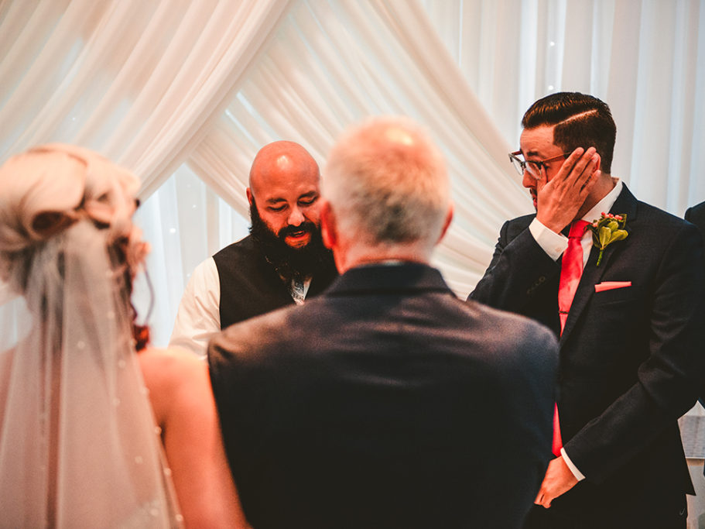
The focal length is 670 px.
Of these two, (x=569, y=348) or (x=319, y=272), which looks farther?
(x=319, y=272)

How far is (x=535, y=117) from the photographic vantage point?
83.7 inches

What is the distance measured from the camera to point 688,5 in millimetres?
3224

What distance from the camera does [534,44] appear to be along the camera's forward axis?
3290 millimetres

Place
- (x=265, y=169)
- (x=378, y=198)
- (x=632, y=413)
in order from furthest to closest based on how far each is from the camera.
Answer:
(x=265, y=169) → (x=632, y=413) → (x=378, y=198)

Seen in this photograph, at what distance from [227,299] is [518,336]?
1543 mm

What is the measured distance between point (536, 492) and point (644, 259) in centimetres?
94

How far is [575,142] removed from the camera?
207cm

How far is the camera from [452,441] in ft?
3.71

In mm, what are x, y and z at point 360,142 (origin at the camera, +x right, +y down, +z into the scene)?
(14, -211, 1156)

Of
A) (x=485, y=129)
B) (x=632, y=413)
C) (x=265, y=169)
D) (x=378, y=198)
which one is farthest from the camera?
(x=485, y=129)

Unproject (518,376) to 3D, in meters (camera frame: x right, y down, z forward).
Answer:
(0.29, 0.19, 1.15)

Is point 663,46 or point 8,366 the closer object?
point 8,366

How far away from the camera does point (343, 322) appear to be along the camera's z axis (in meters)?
1.13

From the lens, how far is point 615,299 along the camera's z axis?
1916 mm

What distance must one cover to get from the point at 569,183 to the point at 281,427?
1.29 metres

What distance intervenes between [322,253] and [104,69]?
57.8 inches

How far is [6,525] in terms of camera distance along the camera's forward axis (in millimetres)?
1179

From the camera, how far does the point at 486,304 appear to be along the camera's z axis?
2078 mm

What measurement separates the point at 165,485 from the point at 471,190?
2349 millimetres

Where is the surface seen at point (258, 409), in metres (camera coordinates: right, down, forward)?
(-0.16, 0.25, 1.13)

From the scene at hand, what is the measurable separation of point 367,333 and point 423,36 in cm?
238

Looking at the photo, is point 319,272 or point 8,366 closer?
point 8,366
